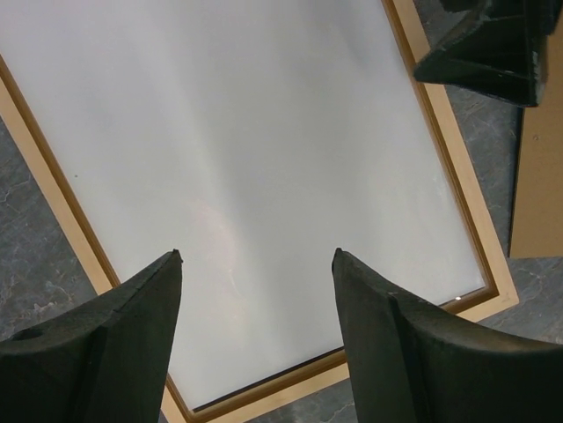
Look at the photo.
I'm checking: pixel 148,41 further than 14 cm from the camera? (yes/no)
yes
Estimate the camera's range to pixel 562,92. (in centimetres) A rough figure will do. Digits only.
34
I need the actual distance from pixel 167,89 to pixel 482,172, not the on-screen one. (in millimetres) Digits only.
286
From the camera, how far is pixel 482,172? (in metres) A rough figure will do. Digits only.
0.35
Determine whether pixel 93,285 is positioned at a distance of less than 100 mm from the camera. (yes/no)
no
